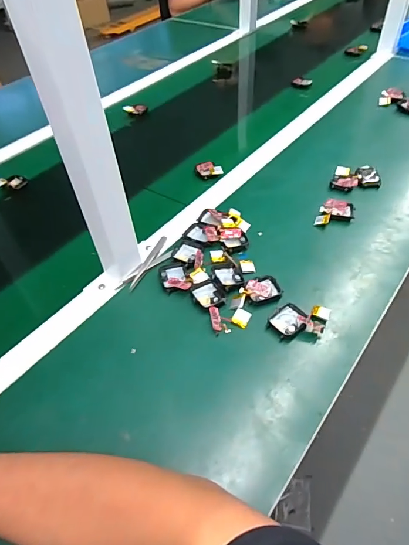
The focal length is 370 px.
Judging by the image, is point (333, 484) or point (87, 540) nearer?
point (87, 540)

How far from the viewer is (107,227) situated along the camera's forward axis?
0.44 meters

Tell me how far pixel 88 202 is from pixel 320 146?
539mm

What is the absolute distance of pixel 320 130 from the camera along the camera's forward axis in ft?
2.63

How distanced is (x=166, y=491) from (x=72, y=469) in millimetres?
81

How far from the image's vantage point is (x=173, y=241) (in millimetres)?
560

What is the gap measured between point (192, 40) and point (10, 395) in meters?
1.59

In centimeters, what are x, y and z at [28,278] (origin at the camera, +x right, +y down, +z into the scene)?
(-24.2, 0.9, 51.7)

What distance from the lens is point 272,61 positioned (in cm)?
236.1

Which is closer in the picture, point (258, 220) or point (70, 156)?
point (70, 156)

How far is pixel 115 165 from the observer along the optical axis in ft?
1.35

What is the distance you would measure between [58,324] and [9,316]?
8.0 cm

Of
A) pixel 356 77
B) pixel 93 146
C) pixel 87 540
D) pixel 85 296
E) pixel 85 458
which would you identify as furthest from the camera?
pixel 356 77

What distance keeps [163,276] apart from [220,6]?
1.39m

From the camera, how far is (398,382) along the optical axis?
1.16 m

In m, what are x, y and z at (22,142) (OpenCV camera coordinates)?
(-0.377, -0.266, 0.795)

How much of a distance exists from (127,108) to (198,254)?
1.562 ft

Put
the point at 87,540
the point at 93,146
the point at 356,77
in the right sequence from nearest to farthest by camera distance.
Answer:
the point at 87,540 → the point at 93,146 → the point at 356,77

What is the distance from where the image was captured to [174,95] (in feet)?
2.98

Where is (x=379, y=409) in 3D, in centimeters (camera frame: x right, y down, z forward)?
(49.4, 39.1, 103.0)

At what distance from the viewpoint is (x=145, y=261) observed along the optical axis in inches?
20.62

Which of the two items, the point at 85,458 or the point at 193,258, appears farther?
the point at 193,258

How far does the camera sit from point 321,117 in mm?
819
